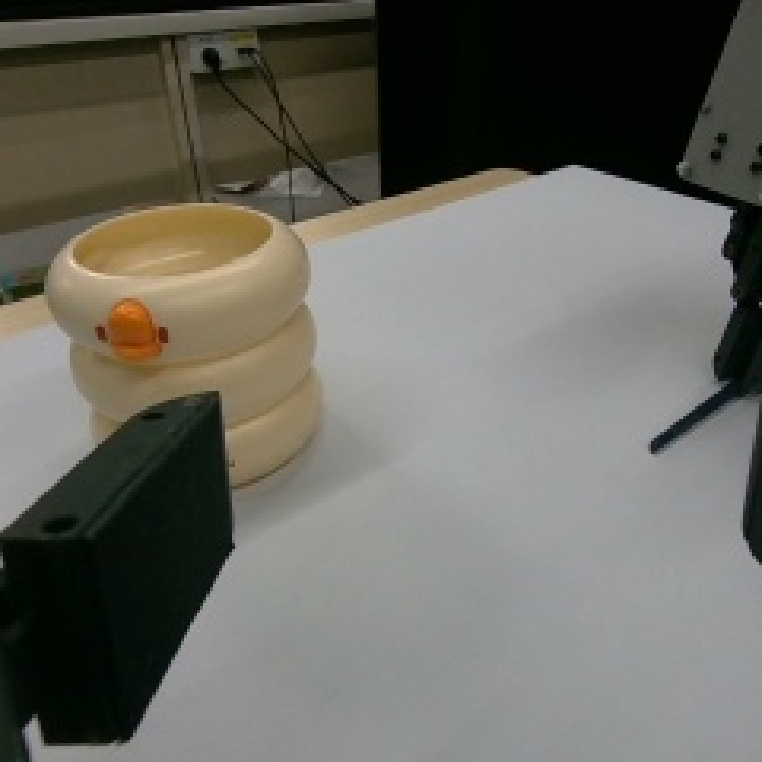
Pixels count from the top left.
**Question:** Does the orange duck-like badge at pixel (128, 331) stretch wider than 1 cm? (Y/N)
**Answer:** Y

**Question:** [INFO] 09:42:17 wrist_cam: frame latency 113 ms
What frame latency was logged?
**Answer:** 113 ms

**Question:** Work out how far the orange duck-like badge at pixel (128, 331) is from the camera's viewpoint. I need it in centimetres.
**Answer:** 23.9

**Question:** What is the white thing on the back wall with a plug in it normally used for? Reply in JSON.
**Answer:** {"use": "supplying electrical power to plugged-in devices"}

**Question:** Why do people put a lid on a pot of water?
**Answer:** A lid traps heat, so the water boils faster and uses less energy.

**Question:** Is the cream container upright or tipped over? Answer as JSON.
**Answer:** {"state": "upright"}

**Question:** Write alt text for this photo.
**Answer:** A cream ringed container with an orange beak stands on a white-covered table, with black gripper parts in view.

